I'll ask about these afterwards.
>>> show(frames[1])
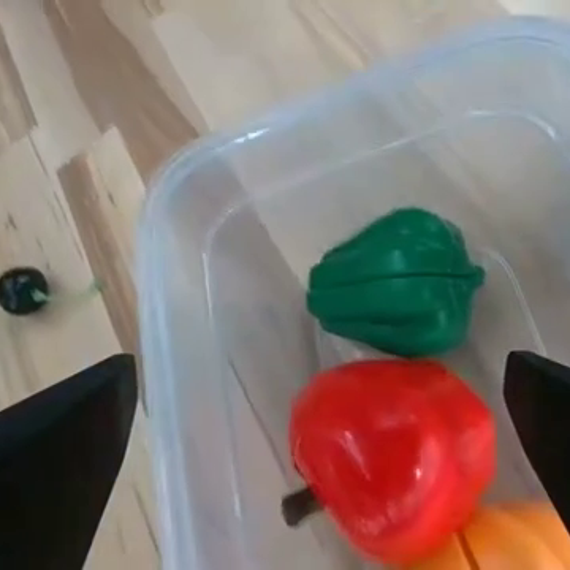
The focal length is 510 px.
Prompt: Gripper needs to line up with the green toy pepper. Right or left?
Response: Right

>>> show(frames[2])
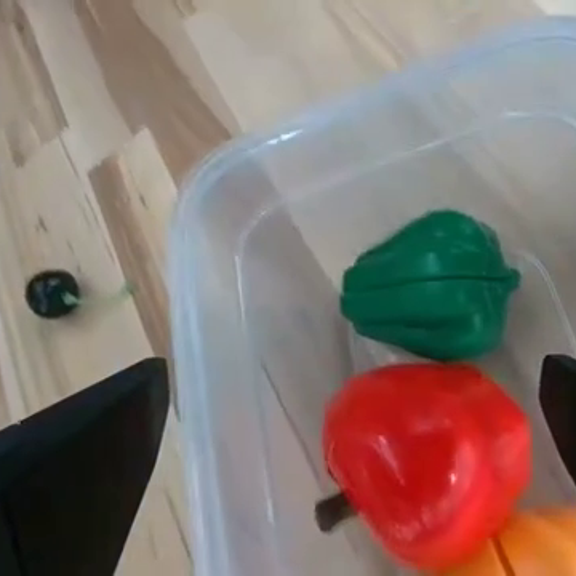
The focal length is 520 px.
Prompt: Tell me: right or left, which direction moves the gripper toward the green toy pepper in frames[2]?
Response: Right

